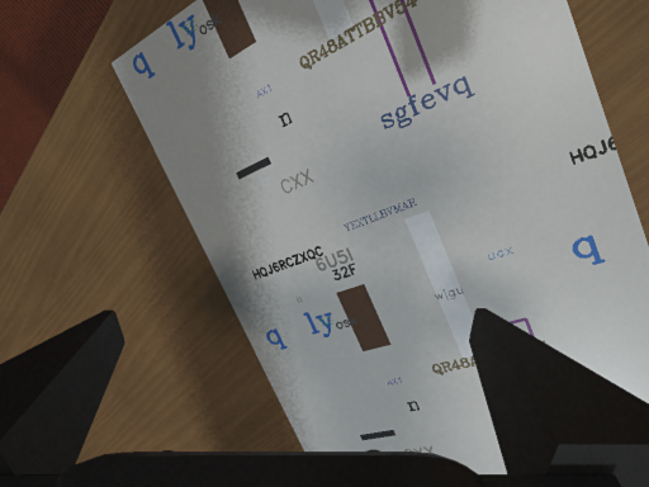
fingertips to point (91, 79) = 12.6 centimeters left, 3.3 centimeters up and 16.9 centimeters forward
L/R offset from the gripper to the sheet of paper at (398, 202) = 4.4 centimeters right
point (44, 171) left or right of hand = Left
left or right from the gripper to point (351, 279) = Right
